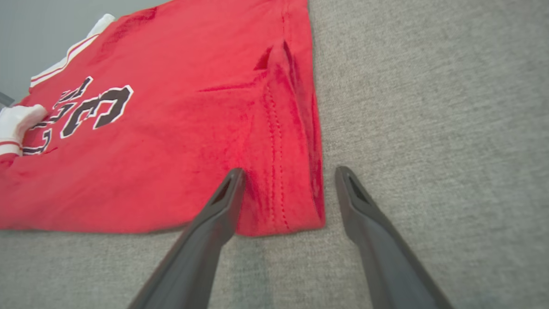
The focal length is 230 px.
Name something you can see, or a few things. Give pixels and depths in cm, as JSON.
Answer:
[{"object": "garment", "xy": [194, 128], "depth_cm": 13.0}]

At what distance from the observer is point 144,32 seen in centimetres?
22.9

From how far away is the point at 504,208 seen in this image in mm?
69

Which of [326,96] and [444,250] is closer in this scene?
[444,250]

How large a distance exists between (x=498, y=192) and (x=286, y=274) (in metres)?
0.080

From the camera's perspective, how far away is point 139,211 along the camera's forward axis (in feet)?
0.405

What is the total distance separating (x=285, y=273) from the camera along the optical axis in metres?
0.088

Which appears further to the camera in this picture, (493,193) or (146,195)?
(146,195)

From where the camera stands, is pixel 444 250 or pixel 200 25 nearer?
pixel 444 250

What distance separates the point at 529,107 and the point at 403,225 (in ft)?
0.210

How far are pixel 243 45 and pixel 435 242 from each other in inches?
5.81

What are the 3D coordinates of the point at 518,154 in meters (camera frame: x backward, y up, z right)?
(-0.073, 0.000, 0.084)

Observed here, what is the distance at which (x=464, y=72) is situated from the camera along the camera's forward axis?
0.091 metres

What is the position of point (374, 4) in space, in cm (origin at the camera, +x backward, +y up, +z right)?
(-12.7, 8.6, 5.7)

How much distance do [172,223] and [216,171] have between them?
0.033m

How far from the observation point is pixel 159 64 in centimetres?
18.0

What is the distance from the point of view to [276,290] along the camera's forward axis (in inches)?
3.44

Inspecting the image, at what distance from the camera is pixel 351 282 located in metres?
0.079
